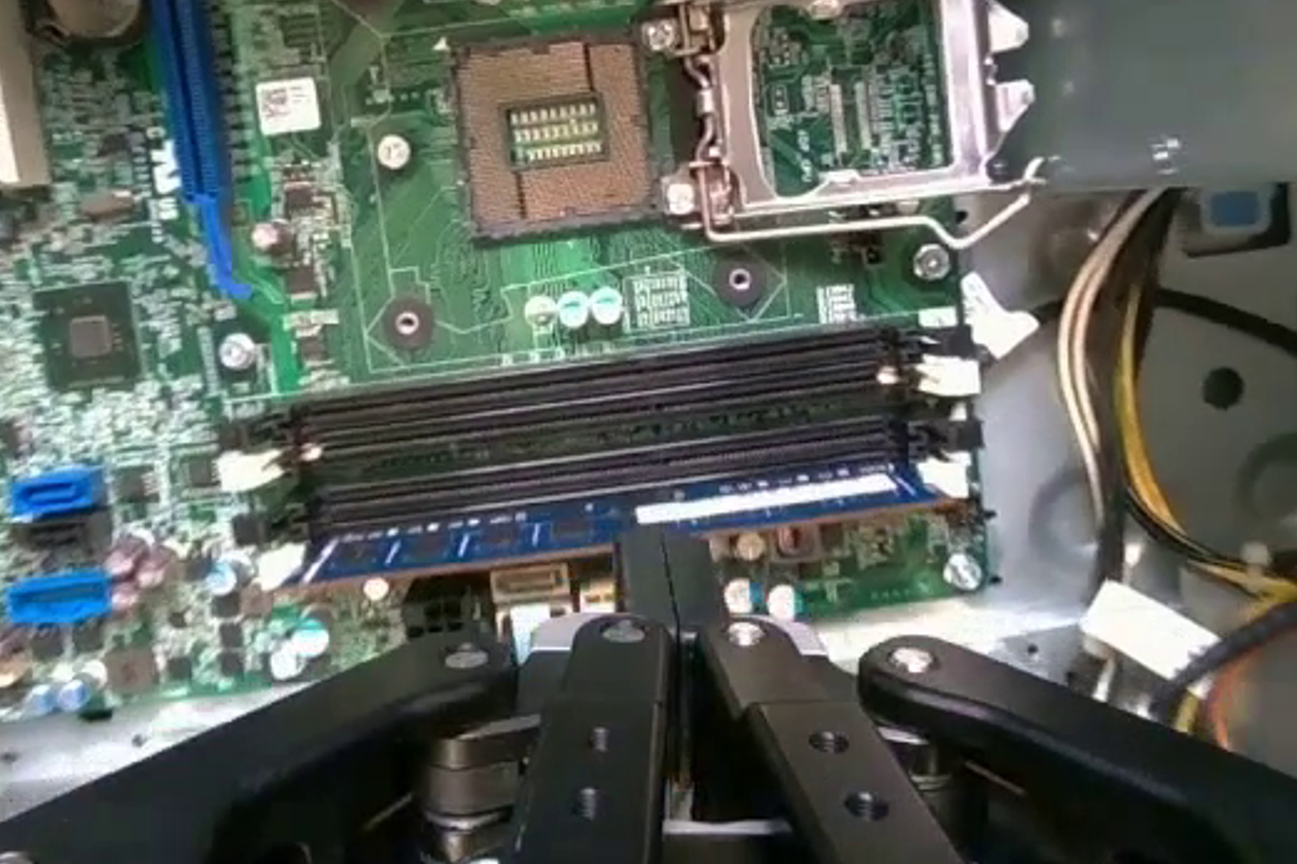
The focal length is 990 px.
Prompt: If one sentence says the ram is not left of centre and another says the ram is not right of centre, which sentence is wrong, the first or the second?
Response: the first

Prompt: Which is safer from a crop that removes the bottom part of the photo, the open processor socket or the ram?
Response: the open processor socket

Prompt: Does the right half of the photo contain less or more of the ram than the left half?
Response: less

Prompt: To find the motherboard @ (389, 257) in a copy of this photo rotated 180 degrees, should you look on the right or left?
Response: right

